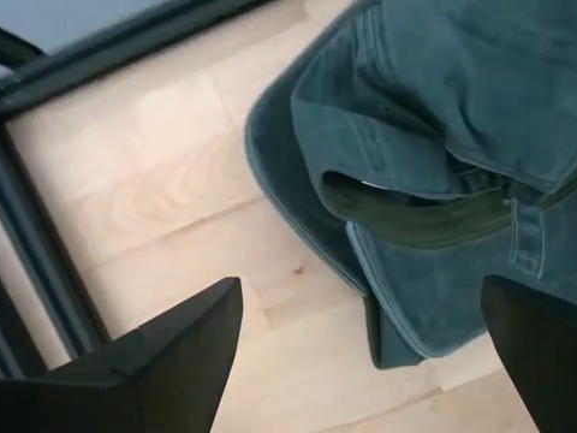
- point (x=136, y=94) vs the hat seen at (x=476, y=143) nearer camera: The hat seen at (x=476, y=143)
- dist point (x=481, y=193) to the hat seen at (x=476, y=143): 36 mm
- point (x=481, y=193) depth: 216 mm
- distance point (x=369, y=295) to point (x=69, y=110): 236 mm
